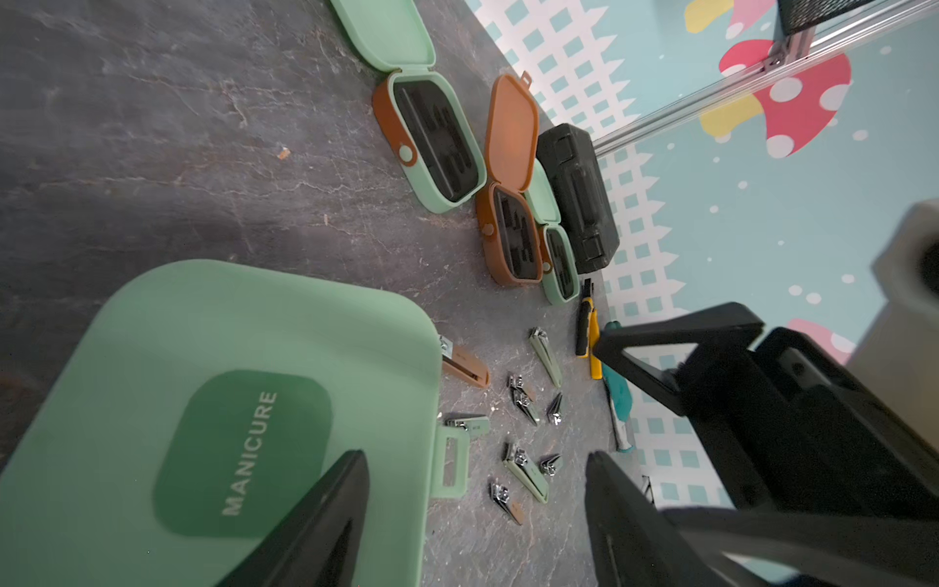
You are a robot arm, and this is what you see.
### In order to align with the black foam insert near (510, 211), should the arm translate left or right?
Right, I think.

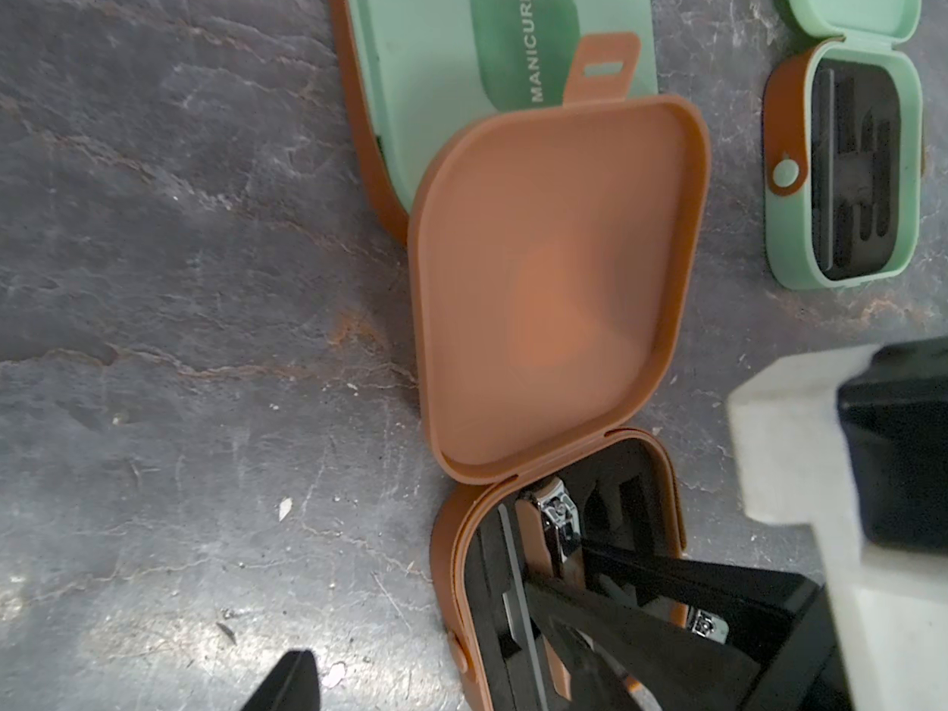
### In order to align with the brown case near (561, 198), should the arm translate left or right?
Right, I think.

